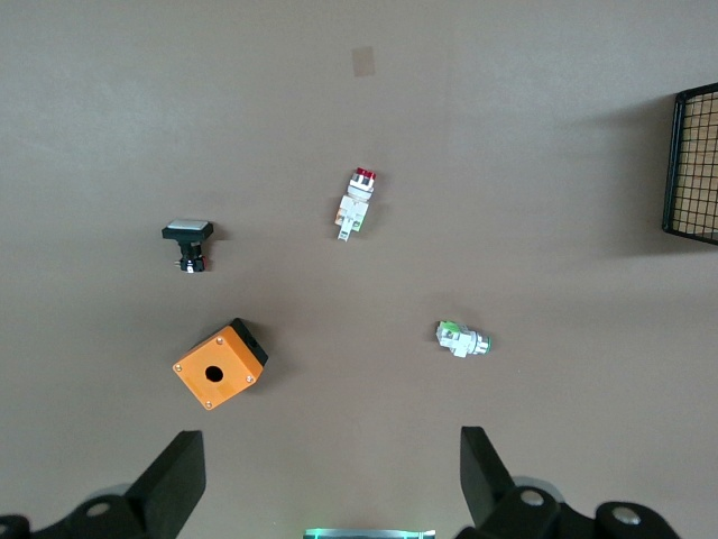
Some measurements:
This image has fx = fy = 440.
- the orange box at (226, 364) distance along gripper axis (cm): 33.8
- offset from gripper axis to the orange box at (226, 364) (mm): left: 150; down: 73
